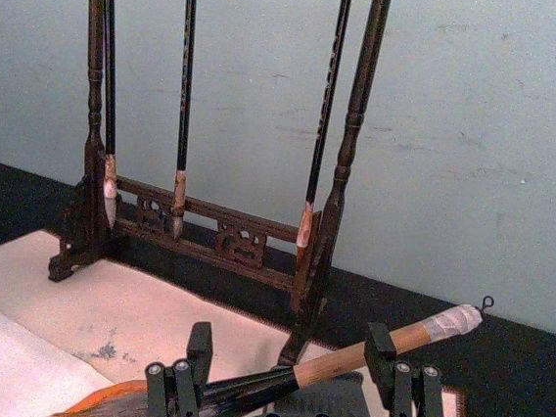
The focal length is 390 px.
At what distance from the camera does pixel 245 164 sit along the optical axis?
509mm

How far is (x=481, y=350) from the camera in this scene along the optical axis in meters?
0.375

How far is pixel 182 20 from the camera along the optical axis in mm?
484

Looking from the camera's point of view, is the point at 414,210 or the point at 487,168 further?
the point at 414,210

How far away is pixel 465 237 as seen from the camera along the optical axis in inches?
16.92

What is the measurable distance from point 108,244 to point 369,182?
308 mm

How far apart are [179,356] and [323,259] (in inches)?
5.62

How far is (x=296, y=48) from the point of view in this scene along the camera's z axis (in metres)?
0.440

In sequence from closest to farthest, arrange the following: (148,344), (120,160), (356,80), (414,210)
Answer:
(356,80) < (148,344) < (414,210) < (120,160)

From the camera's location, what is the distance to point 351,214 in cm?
47.3

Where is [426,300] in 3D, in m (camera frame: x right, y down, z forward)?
(0.172, 0.106, 0.447)

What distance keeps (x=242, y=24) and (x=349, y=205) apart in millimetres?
250

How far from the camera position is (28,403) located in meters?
0.256

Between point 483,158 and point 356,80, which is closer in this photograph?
point 356,80

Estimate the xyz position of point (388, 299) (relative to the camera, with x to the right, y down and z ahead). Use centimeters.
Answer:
(12.5, 10.3, 44.0)

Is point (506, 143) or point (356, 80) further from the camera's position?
point (506, 143)

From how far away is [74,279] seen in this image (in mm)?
395

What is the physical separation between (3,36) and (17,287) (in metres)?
0.465

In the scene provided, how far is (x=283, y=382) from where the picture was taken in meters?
0.225

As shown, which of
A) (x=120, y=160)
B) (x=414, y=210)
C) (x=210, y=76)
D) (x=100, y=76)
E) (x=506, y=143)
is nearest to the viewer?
(x=100, y=76)

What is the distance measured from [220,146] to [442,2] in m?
0.298

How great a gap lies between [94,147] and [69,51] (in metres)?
0.291

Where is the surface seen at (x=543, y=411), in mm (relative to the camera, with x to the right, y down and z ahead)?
(216, 165, 312)
